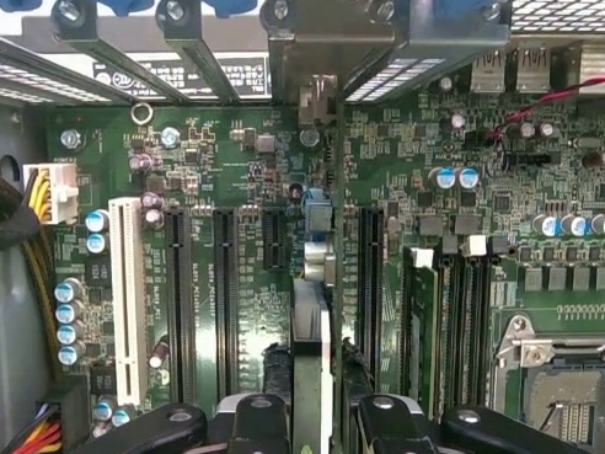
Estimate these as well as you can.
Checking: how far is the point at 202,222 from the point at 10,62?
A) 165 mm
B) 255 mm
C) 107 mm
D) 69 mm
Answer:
C
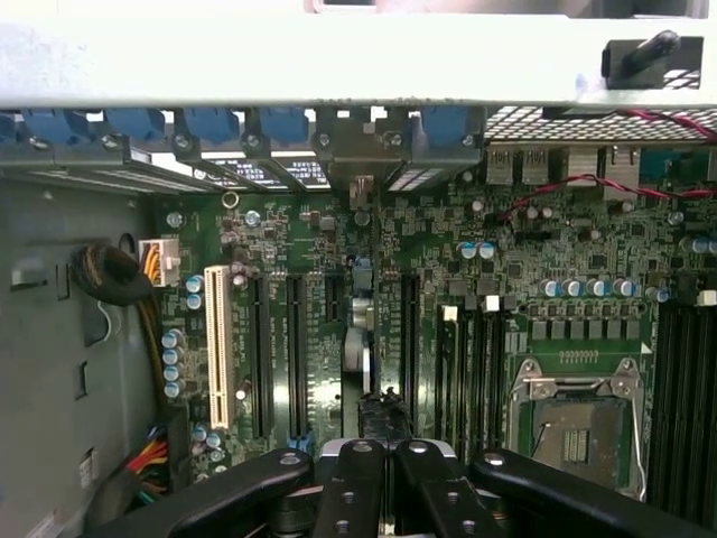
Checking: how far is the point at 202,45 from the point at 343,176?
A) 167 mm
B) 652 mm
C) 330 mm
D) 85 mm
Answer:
D
